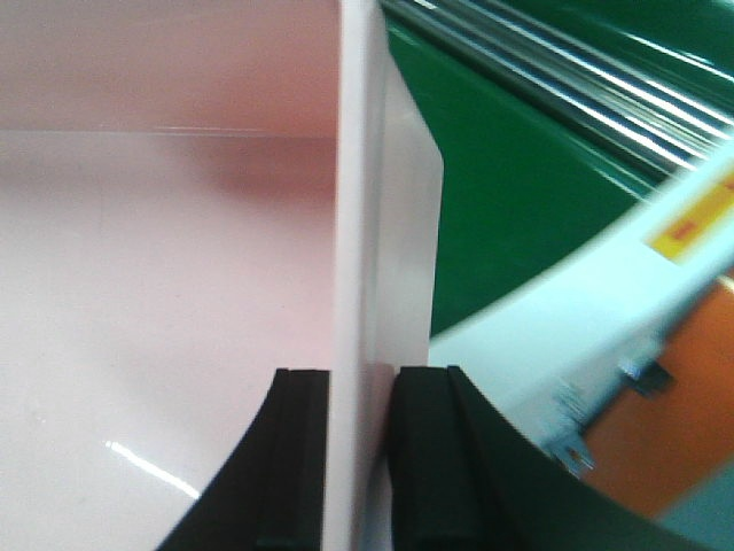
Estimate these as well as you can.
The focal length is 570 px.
Question: Estimate the camera's range to pixel (276, 207).
Answer: 23.8 centimeters.

Question: Is pixel (116, 378) more remote from the camera than pixel (506, 220)? Reply YES or NO.
Answer: NO.

Question: depth from camera for pixel (100, 265)
Answer: 23.4 centimeters.

